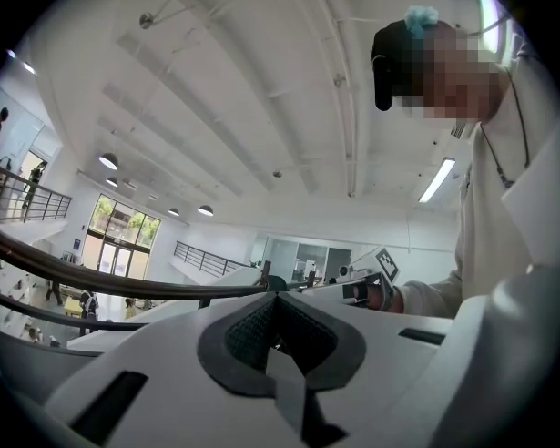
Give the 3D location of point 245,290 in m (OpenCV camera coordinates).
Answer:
(-0.281, 0.549, 1.034)

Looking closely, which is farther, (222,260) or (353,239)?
(222,260)

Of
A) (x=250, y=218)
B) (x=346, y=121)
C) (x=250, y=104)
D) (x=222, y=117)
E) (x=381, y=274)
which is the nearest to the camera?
(x=381, y=274)

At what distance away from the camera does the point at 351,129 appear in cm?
189.8

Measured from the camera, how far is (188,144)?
3450 millimetres

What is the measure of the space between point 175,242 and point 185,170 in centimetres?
391.6

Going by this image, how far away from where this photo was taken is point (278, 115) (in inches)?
89.00

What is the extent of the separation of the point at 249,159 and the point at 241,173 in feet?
2.474

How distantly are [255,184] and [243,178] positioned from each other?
49.3 cm

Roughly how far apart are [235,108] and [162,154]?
360.3 centimetres

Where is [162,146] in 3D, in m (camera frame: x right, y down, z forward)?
(-3.946, -2.613, 3.326)

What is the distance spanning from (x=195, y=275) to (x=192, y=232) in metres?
2.302

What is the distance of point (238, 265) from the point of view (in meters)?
4.938

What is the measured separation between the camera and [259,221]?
490.1 centimetres

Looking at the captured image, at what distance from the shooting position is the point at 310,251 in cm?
545.7

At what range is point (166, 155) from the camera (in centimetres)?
377.1

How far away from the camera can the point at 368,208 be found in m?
3.448

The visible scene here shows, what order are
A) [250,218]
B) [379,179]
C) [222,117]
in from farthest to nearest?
[250,218], [379,179], [222,117]

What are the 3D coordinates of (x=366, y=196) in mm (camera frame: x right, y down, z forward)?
(2549, -812, 3592)

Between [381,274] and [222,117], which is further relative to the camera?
[222,117]

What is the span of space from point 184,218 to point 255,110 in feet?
21.799

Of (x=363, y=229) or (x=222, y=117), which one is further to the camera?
(x=363, y=229)

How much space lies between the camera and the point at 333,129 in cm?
228.1
